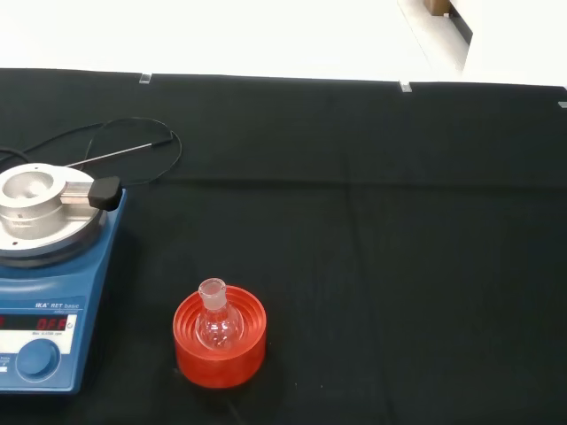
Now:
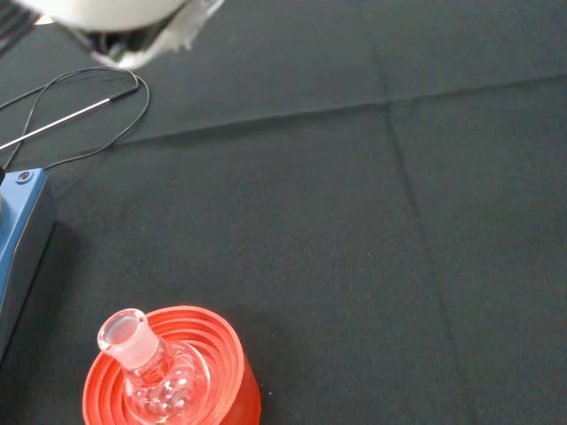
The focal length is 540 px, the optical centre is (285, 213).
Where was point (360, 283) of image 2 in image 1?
[324, 291]
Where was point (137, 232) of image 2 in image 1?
[180, 241]
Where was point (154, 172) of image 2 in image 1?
[189, 203]
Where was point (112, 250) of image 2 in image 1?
[164, 250]
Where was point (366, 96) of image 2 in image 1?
[333, 176]
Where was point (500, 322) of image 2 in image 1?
[400, 321]
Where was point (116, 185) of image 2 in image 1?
[162, 207]
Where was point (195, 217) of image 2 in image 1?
[219, 237]
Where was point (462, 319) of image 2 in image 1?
[381, 317]
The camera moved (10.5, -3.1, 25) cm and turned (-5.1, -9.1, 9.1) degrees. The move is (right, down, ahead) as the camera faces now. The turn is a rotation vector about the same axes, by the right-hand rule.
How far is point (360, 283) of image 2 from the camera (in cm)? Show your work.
Same point in image 1: (324, 291)
Lens distortion: small
Without the rotation = (324, 291) rotated by (5.1, 9.1, -9.1) degrees = (419, 230)
Shift in x = 419 - 360 = 59 px
Pixels from centre = 419 - 285 = 134 px
Depth = (focal length · move right - pixels from centre · move ahead) / shift = (540 · 10.5 - 134 · 25) / 59 = (5670 - 3350) / 59 = 2320 / 59 = 39.3 cm
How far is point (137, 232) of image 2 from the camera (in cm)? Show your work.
Same point in image 1: (180, 241)
Lens distortion: small
Without the rotation = (180, 241) rotated by (5.1, 9.1, -9.1) degrees = (269, 202)
Shift in x = 269 - 137 = 132 px
Pixels from centre = 269 - 285 = -16 px
Depth = (focal length · move right - pixels from centre · move ahead) / shift = (540 · 10.5 - (-16) · 25) / 132 = (5670 - (-400)) / 132 = 6070 / 132 = 46.0 cm
